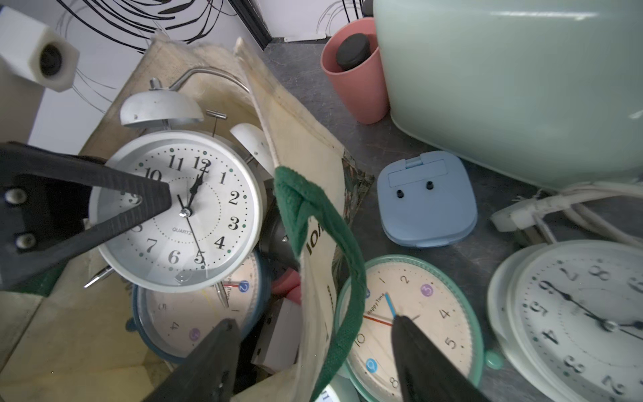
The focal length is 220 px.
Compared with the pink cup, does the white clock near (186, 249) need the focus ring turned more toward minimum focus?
yes
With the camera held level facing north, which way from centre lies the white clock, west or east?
west
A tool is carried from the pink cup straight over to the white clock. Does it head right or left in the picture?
left
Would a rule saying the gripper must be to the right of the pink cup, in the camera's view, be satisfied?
no
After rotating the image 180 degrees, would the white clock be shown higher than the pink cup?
yes
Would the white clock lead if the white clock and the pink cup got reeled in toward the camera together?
yes
